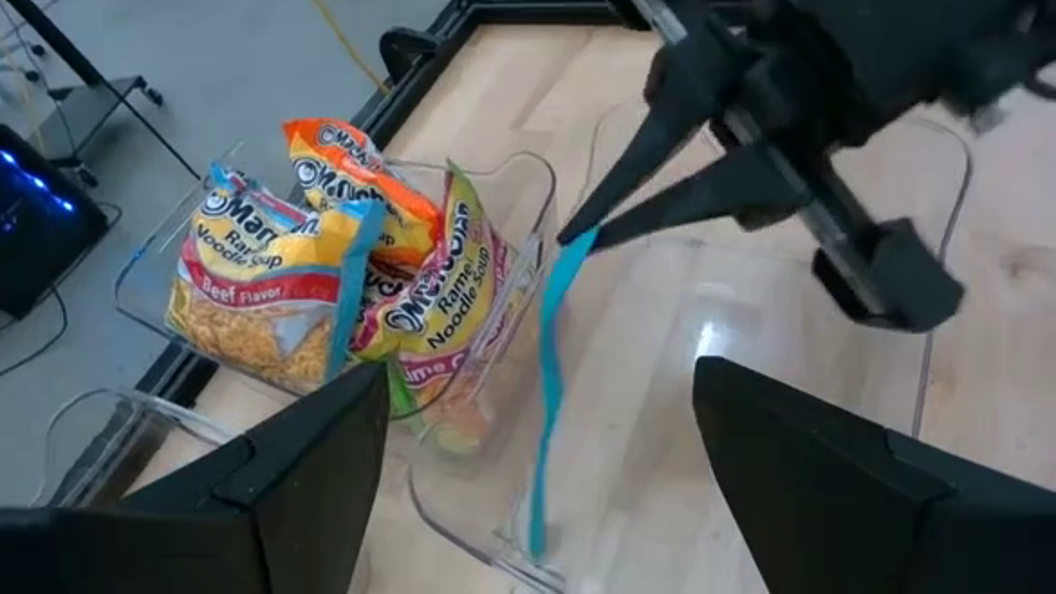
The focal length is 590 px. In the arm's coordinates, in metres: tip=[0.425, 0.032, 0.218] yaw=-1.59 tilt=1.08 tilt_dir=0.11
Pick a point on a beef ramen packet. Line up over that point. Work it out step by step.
Beef ramen packet: pixel (271, 259)
Going straight down, the gripper lands: below the picture
Gap right in the picture ≈ -0.157 m
Gap up in the picture ≈ 0.161 m
Picture right, in the arm's axes = (cos(yaw), sin(yaw)) = (cos(-1.59), sin(-1.59)) = (-0.019, -1.000)
Picture up, in the arm's axes = (-sin(yaw), cos(yaw)) = (1.000, -0.019)
Move = gap right × picture right + gap up × picture up = -0.157 × (-0.019, -1.000) + 0.161 × (1.000, -0.019) = (0.164, 0.154) m
New position = tip + move = (0.425, 0.032) + (0.164, 0.154) = (0.589, 0.186) m
Length of the move = √(0.164² + 0.154²) = 0.225 m
Lined up before the move (within 0.02 m)? 0.225 ≥ 0.02, so no
